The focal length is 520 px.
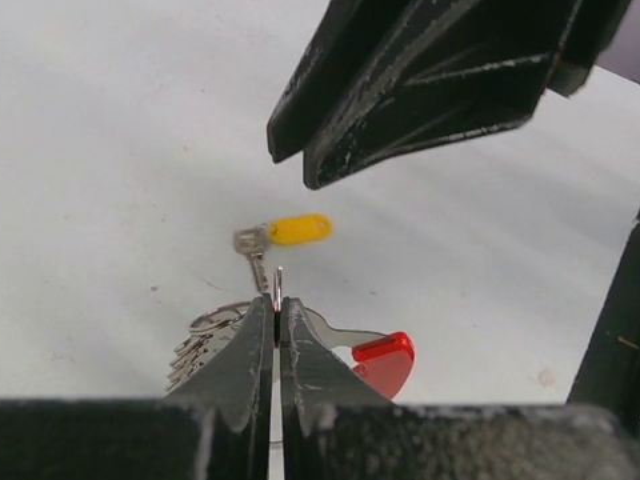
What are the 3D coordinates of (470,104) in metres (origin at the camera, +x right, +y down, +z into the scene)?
(0.048, -0.044, 0.172)

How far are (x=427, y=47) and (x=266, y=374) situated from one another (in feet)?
0.31

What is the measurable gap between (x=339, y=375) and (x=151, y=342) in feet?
0.79

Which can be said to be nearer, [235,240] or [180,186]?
[235,240]

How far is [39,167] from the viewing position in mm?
374

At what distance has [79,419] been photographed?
33 millimetres

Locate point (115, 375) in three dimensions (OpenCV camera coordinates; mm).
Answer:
(-117, 78, 289)

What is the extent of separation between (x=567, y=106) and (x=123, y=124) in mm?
434

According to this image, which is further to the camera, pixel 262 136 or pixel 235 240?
pixel 262 136

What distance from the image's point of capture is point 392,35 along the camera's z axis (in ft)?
0.45

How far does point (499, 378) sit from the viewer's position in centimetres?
33.5

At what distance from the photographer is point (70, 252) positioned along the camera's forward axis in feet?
1.09

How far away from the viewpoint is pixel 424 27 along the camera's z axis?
0.439 feet

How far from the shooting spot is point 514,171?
46.6 cm

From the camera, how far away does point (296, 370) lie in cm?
9.3

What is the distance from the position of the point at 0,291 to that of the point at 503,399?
0.32m

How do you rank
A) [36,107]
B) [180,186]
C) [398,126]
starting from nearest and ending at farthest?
[398,126]
[180,186]
[36,107]

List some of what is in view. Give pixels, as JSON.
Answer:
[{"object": "keyring", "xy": [279, 287]}]
